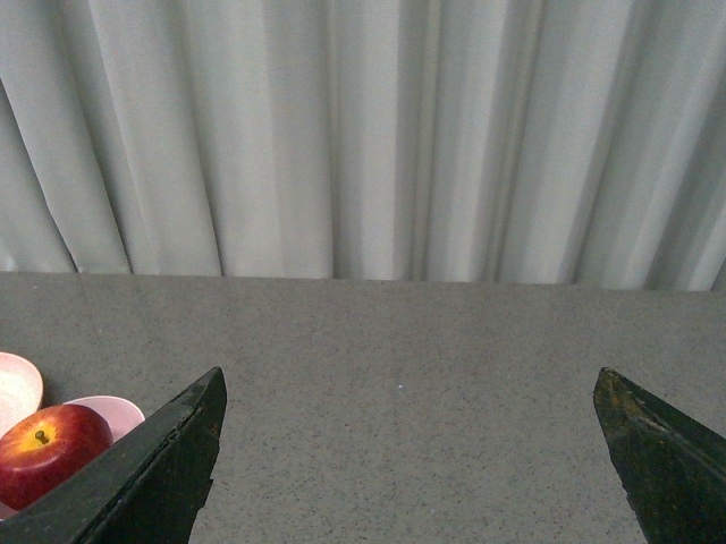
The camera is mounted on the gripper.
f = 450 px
* **gripper advance to level with the apple at pixel column 53, row 442:** 0.146 m
* **sideways alignment to the apple at pixel column 53, row 442:** left 0.234 m
